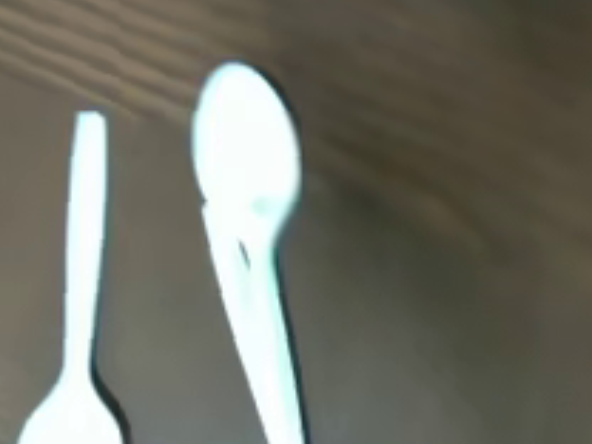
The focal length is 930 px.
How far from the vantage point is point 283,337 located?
339 mm

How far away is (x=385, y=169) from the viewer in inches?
13.97

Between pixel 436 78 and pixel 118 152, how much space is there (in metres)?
0.126

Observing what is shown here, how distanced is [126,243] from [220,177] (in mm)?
43

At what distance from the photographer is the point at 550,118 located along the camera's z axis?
0.359 m

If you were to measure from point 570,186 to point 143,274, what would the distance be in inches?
6.47

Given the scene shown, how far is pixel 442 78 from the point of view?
1.193 ft

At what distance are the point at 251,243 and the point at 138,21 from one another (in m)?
0.101

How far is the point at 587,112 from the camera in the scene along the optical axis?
1.177 feet

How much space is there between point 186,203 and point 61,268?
0.053m

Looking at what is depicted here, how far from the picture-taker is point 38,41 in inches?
14.62

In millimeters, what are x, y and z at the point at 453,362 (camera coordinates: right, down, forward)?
(58, 52, 336)

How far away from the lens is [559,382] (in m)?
0.334

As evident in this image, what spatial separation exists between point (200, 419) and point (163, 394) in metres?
0.017

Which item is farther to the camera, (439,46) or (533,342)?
(439,46)

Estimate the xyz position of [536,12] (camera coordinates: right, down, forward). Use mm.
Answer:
(94, -81, 369)

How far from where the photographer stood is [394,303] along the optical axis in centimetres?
34.2

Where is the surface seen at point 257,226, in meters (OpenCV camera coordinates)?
(-0.014, 0.002, 0.347)

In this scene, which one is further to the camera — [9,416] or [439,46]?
[439,46]

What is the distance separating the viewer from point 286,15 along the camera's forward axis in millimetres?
372
